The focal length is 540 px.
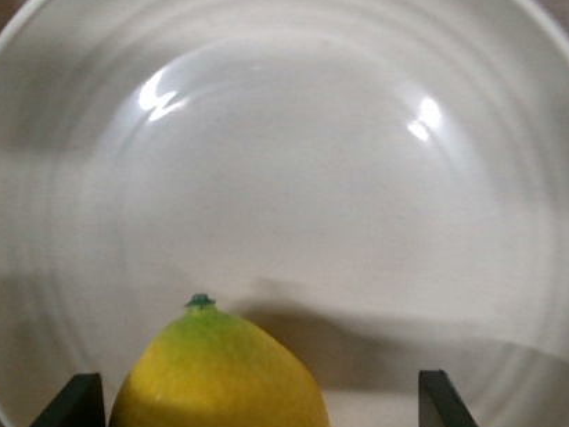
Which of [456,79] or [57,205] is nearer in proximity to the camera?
[456,79]

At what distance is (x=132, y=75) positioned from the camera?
155mm

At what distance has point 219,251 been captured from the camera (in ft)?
0.553

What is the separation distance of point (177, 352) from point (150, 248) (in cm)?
4.4

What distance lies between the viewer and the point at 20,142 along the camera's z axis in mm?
157

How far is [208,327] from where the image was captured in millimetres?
143

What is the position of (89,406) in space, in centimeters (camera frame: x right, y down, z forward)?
(-5.1, 5.0, 14.2)

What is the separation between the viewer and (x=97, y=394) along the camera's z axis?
5.82 inches

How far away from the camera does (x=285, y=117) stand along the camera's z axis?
0.509ft

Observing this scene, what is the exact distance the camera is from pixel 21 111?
0.501 feet

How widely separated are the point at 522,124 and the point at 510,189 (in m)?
0.019

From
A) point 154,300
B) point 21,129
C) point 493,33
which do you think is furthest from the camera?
point 154,300

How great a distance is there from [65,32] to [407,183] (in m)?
0.104

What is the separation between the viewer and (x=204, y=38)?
15.0 centimetres

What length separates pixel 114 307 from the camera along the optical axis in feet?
0.583

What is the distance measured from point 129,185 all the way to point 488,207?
10.7cm

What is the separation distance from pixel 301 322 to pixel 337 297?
1.4cm

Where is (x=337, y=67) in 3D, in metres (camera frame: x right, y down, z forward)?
(0.015, -0.041, 0.149)

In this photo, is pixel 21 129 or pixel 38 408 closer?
pixel 21 129

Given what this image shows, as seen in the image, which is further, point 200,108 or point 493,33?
point 200,108

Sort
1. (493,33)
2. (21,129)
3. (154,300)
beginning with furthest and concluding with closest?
1. (154,300)
2. (21,129)
3. (493,33)

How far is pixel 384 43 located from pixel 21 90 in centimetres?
10.2

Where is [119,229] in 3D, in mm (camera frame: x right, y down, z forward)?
(-52, 5, 171)
